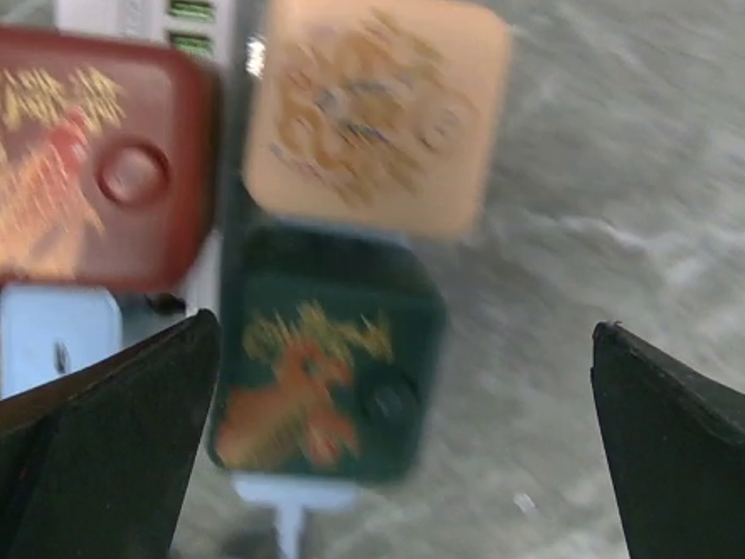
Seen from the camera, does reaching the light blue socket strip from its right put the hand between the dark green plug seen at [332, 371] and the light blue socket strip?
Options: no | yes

yes

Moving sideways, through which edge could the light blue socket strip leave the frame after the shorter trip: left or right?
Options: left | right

left

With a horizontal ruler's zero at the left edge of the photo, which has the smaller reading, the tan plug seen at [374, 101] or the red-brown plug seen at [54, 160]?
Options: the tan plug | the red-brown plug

the red-brown plug

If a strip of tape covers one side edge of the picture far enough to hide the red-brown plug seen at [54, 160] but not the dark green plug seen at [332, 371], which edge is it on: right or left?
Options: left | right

left

